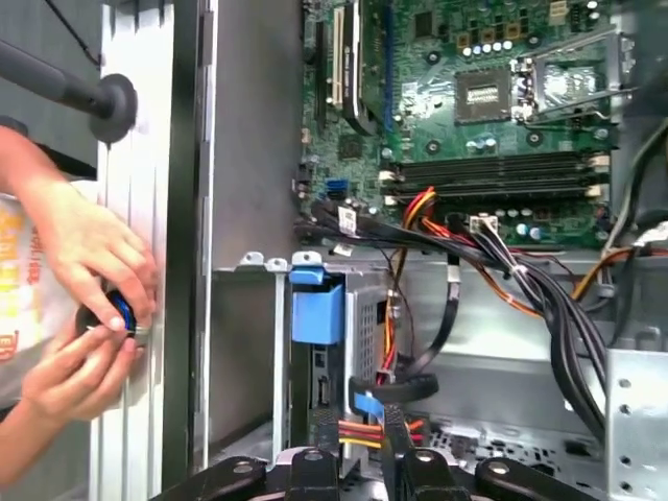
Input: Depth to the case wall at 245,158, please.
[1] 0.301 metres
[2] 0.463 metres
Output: [1] 0.301 metres
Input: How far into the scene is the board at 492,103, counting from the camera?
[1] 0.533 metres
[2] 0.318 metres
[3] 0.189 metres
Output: [2] 0.318 metres
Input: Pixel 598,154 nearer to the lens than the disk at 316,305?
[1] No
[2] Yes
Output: [1] No
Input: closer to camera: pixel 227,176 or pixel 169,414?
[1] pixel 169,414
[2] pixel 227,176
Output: [1] pixel 169,414
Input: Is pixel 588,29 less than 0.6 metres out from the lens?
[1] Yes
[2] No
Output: [1] Yes
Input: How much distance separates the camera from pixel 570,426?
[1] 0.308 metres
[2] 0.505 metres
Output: [1] 0.308 metres
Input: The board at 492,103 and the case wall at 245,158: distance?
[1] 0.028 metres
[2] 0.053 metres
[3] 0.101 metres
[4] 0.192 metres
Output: [4] 0.192 metres
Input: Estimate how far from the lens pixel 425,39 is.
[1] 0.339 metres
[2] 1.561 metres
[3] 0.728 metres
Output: [1] 0.339 metres
